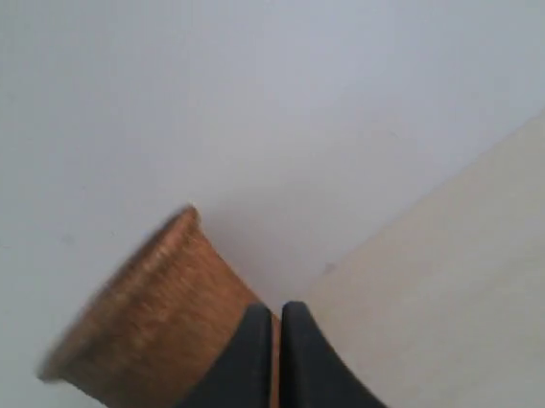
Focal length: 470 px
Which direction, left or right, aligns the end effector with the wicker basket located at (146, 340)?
Left.
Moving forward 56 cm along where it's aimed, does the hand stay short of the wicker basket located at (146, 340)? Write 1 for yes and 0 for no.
0
